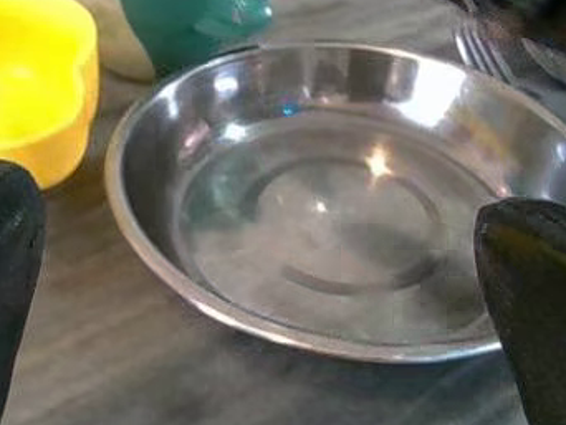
Farther one, the plate at (343, 205) or the fork at (490, 53)?
=> the fork
From where the camera stands, is the spot at pixel (96, 409) or the spot at pixel (139, 200) closer?
=> the spot at pixel (96, 409)
Camera distance of the spot at pixel (359, 88)?
=> 274 millimetres
depth of the spot at pixel (538, 273)
=> 88 millimetres
Check which of the spot at pixel (156, 232) and the spot at pixel (555, 210) is farther from the camera.
=> the spot at pixel (156, 232)
Report the depth value at the spot at pixel (126, 339).
=> 197 millimetres
